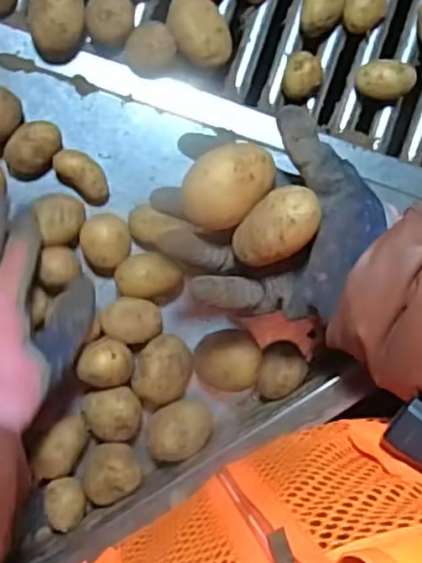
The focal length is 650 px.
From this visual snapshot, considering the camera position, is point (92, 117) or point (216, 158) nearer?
point (216, 158)

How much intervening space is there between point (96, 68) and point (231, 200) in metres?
0.204

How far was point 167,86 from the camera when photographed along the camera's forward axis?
518 mm

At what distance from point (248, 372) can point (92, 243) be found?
0.500ft

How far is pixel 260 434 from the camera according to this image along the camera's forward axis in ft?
1.588

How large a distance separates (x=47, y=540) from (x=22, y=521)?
0.026 m

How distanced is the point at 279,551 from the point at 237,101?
0.373m

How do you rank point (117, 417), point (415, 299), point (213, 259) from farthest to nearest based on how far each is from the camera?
point (117, 417) → point (213, 259) → point (415, 299)

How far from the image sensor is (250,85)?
528mm

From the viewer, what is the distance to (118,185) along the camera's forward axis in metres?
0.530

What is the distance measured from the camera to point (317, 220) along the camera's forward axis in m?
0.384

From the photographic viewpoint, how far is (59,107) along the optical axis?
517 mm

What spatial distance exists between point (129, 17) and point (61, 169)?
127mm

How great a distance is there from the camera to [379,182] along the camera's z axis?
52.9cm

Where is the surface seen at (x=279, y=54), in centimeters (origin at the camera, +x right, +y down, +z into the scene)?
(5.6, -18.6, 52.5)

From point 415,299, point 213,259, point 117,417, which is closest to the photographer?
point 415,299

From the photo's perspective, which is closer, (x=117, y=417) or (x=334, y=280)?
(x=334, y=280)

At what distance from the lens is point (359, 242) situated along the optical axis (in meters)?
0.388

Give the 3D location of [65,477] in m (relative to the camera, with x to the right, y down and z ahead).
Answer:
(-0.114, 0.154, 0.526)

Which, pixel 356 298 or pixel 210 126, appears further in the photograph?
pixel 210 126

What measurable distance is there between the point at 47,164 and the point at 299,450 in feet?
0.935

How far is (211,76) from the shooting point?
1.720 feet

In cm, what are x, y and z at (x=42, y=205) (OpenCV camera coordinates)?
(-12.6, -5.7, 49.1)
